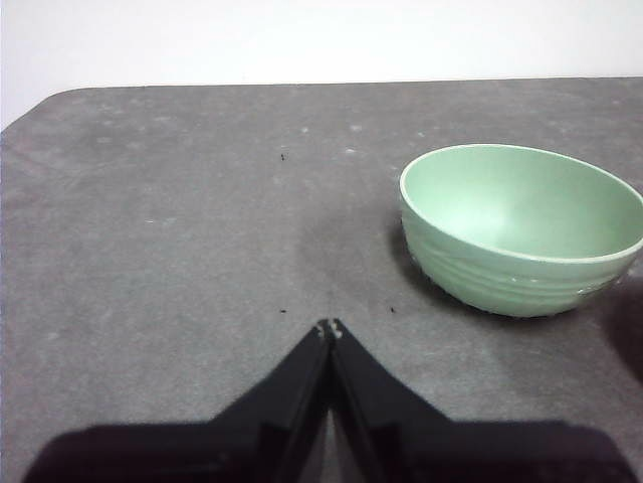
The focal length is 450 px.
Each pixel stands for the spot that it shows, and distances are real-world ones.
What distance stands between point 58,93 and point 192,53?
0.216 metres

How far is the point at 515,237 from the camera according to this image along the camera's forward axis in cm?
35.4

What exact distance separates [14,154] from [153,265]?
299 mm

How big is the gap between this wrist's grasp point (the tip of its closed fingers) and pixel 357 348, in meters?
0.024

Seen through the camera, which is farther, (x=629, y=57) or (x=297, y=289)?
(x=629, y=57)

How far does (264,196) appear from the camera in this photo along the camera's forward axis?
43.8 cm

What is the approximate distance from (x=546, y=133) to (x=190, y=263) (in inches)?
18.32

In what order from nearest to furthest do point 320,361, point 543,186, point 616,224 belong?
point 320,361, point 616,224, point 543,186

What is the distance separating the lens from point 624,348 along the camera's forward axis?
28.3 cm

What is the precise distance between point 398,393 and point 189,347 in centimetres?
22.1

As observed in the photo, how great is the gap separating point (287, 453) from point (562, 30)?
86.6cm

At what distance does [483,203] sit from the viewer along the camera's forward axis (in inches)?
14.29

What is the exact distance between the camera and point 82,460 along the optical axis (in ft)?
0.171

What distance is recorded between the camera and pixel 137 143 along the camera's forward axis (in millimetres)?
544

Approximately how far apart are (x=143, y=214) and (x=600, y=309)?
0.371 metres

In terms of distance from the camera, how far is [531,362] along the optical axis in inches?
10.78

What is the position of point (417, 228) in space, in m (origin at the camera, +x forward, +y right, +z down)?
(0.277, 0.054, -0.008)

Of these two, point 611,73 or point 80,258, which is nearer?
point 80,258

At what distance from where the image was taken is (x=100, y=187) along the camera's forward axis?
0.451 meters

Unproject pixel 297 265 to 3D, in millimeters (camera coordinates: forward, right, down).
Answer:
(351, -24, 18)

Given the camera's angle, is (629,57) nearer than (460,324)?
No

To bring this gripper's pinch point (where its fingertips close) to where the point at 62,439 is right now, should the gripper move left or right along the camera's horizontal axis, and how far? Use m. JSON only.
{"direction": "left", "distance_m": 0.032}

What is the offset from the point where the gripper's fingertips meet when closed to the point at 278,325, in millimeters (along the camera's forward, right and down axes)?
(165, -33, 28)

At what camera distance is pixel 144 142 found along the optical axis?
1.786 ft

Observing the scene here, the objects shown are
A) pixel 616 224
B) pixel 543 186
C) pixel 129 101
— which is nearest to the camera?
pixel 616 224

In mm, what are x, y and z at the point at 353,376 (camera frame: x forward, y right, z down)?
(94, 5, 28)

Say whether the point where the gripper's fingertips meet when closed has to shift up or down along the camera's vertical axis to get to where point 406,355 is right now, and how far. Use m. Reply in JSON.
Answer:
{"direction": "down", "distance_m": 0.042}
